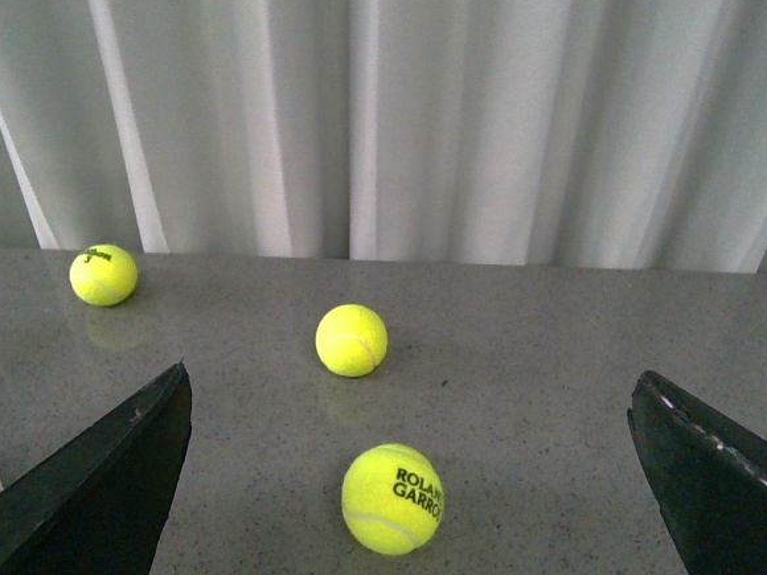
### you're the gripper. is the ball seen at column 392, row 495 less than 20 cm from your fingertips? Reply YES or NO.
NO

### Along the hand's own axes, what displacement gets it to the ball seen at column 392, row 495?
1.2 cm right, 21.8 cm down, 13.4 cm forward

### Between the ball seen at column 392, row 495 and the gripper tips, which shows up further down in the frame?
the ball seen at column 392, row 495

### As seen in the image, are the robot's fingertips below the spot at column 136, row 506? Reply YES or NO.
NO

